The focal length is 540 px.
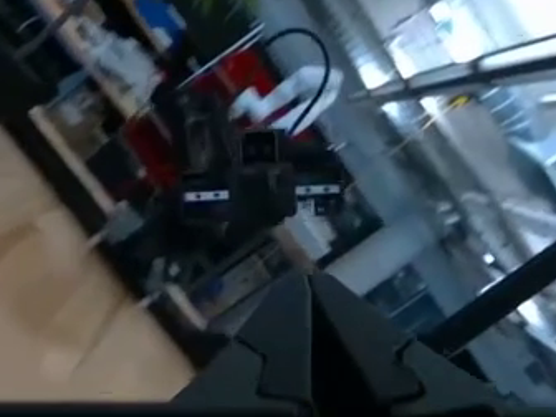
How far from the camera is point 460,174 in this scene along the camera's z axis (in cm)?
478.1

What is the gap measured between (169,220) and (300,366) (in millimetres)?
677

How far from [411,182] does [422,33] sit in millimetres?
1292

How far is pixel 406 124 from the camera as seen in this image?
4735 millimetres

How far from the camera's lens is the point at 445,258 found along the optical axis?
15.927 ft

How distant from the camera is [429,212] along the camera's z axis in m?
4.822

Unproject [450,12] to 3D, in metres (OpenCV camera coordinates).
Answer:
(1.243, -1.411, 3.874)

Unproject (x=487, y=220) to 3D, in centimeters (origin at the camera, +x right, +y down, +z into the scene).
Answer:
(187.2, 11.2, 484.6)

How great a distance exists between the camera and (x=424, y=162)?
477.4 cm

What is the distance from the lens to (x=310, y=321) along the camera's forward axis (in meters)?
0.083

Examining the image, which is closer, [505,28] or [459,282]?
[505,28]

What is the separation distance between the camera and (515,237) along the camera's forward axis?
4.753 meters

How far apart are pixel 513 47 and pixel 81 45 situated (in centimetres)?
212.5

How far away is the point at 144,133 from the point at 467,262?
9.935 ft

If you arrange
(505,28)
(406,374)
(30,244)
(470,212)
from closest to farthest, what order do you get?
1. (406,374)
2. (30,244)
3. (505,28)
4. (470,212)

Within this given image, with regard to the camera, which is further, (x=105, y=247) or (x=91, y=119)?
(x=91, y=119)

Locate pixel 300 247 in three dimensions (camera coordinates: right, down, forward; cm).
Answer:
(10.3, 18.1, 250.4)

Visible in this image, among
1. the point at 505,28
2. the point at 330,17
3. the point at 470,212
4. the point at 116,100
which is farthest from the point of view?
the point at 470,212

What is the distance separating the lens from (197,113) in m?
0.847

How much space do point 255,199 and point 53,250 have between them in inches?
9.37

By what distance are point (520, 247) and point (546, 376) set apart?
4.442ft

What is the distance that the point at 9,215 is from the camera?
0.548m
